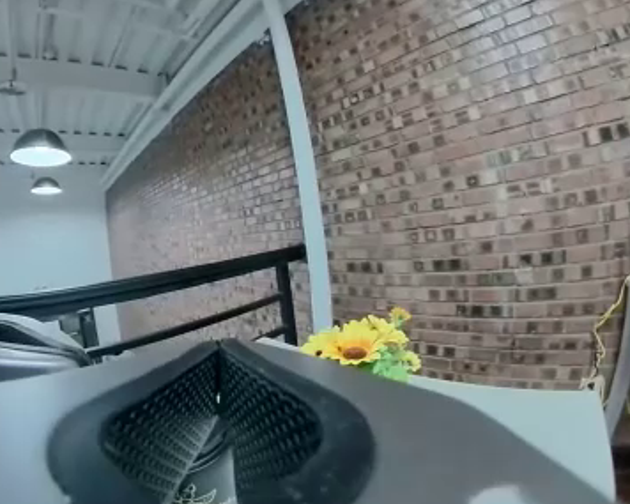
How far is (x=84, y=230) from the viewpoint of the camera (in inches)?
153.17

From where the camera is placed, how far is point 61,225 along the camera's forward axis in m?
3.50

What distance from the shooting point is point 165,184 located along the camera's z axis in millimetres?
2461

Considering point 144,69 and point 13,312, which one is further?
point 144,69

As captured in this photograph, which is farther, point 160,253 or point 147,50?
point 160,253

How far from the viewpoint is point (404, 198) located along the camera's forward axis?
113.9cm

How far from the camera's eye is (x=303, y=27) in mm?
1195

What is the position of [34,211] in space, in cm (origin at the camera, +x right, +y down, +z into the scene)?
(-499.2, -57.6, 304.8)

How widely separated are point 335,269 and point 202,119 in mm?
1611

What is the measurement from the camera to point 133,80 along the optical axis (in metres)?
1.89

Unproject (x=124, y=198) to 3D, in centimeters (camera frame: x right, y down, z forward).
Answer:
(-303.5, -81.1, 349.9)

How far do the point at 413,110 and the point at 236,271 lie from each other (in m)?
1.00

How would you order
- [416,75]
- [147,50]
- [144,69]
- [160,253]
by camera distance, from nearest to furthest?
[416,75] → [147,50] → [144,69] → [160,253]

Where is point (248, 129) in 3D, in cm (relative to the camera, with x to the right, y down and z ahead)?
(-40.2, -79.7, 158.6)

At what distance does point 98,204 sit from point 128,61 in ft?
12.08

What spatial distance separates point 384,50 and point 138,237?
3651 mm

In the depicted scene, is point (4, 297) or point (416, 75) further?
point (416, 75)

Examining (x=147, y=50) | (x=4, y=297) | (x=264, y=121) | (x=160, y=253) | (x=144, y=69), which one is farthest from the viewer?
(x=160, y=253)

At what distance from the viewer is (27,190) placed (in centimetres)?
288.8

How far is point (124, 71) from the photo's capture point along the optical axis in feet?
5.91

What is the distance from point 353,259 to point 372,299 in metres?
0.21

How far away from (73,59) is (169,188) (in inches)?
65.26

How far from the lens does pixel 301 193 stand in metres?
1.24
